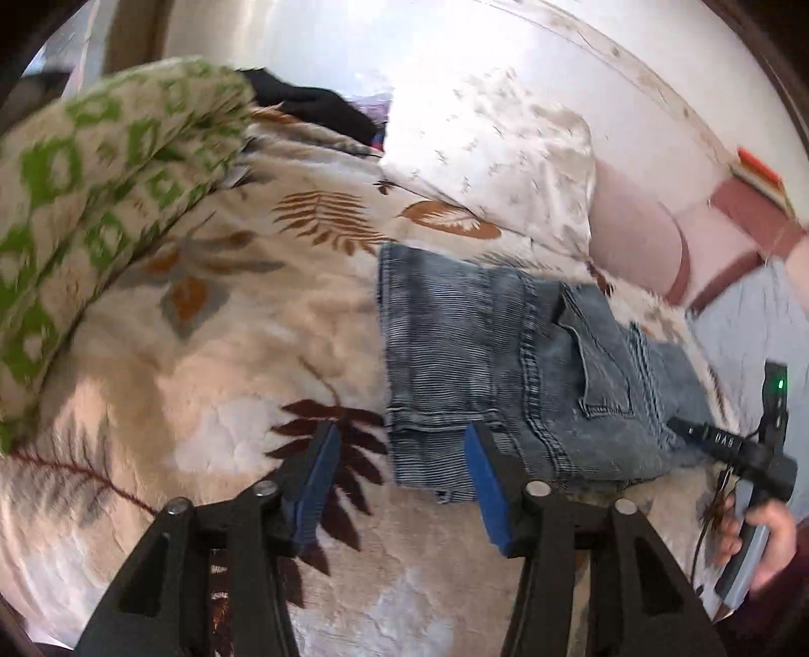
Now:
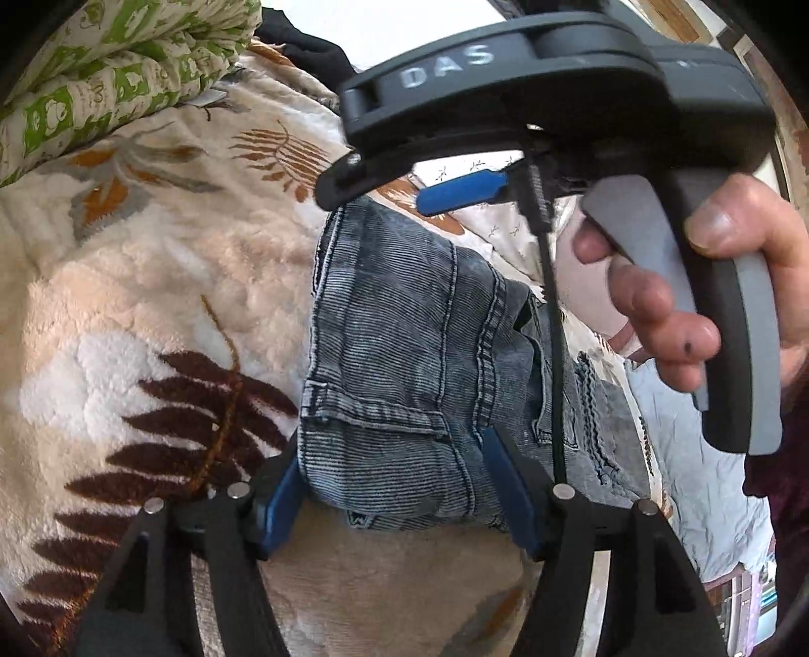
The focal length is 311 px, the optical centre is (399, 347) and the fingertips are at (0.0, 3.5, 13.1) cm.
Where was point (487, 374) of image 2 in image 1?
[531, 370]
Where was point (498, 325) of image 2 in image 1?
[535, 326]
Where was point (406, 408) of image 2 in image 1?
[462, 412]
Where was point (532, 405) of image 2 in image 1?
[577, 386]
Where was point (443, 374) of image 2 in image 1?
[493, 379]
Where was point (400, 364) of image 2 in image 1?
[457, 378]
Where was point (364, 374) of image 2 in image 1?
[430, 393]
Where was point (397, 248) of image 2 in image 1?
[437, 288]
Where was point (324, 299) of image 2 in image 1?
[391, 346]
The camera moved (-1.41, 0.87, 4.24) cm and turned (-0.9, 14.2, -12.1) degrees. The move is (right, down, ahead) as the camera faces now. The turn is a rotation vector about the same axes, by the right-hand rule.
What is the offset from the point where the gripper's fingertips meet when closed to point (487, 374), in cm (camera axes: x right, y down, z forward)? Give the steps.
Same point in image 1: (531, 370)
Lens distortion: too large to triangulate
Depth ≈ 15.6 cm
Right of the camera ≈ 4.6 cm
Down from the camera ≈ 1.4 cm
From the fingertips = (right, down, depth) - fingertips = (4.6, 1.4, 15.6) - (0.0, 3.5, 13.1) = (4.6, -2.1, 2.5) cm
Between the fingers? no
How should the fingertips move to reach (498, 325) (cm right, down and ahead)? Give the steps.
Same point in image 1: (535, 326)
Lens distortion: too large to triangulate
Depth ≈ 17.2 cm
Right of the camera ≈ 5.7 cm
Down from the camera ≈ -1.3 cm
From the fingertips = (right, down, depth) - fingertips = (5.7, -1.3, 17.2) - (0.0, 3.5, 13.1) = (5.7, -4.8, 4.1) cm
Between the fingers? no
